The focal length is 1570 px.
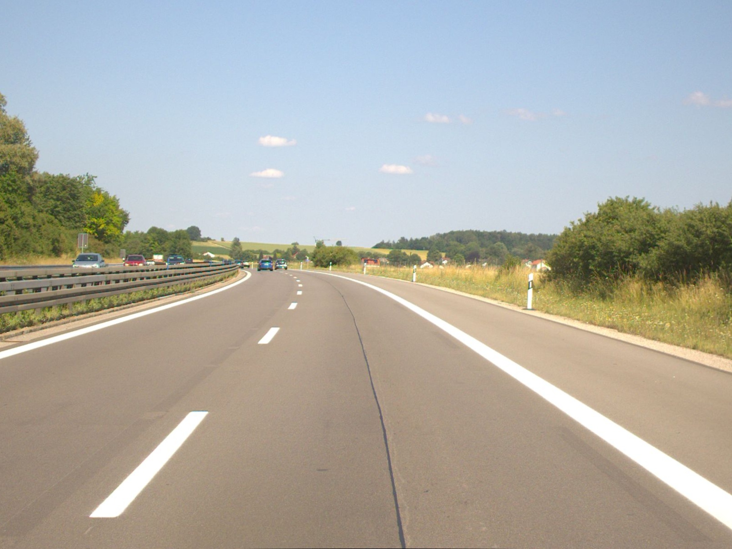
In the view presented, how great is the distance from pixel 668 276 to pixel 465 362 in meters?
24.7

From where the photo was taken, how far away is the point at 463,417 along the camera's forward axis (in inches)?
579

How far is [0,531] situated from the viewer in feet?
27.9

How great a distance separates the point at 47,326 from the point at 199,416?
16.4 meters

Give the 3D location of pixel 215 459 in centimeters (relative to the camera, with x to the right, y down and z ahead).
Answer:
(-110, 135, 1152)

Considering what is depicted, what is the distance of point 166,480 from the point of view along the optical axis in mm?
10429

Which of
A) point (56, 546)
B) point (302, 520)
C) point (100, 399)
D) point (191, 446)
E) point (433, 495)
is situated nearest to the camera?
point (56, 546)

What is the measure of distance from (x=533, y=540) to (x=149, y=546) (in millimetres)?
2046

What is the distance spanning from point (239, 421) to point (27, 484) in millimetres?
4070

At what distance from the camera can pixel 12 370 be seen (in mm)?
19541

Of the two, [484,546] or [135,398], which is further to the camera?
[135,398]

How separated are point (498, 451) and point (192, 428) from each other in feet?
9.48

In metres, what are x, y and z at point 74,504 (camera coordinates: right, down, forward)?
(-1.74, 1.37, 9.40)

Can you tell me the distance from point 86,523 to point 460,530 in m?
2.11

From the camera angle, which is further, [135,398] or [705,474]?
[135,398]

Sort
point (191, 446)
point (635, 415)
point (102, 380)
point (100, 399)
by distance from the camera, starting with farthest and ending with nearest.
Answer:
point (102, 380), point (100, 399), point (635, 415), point (191, 446)

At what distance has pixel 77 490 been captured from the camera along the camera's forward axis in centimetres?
993

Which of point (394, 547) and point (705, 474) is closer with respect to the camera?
point (394, 547)

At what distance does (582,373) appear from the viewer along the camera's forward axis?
2032cm

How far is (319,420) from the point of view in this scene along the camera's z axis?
47.1 ft

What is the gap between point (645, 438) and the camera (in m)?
13.2

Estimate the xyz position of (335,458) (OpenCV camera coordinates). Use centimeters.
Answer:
(-23, 135, 1165)

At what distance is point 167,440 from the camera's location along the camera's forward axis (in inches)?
497
